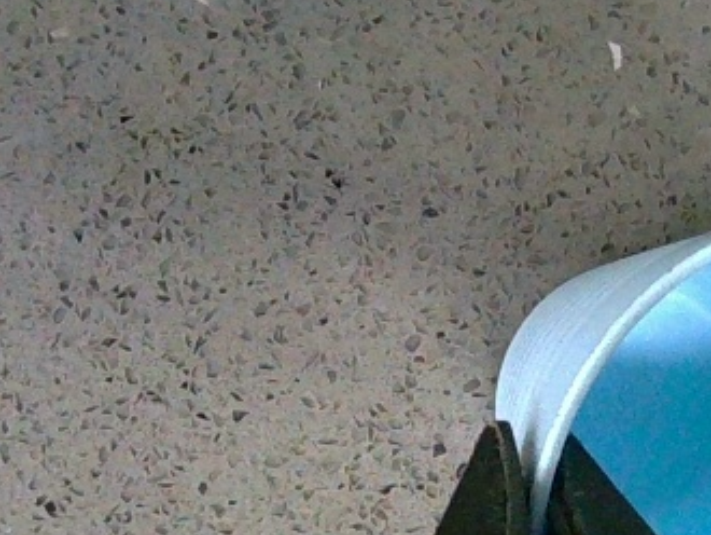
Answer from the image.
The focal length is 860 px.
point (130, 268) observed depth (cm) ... 18
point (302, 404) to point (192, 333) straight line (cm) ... 3
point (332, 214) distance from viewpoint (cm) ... 18
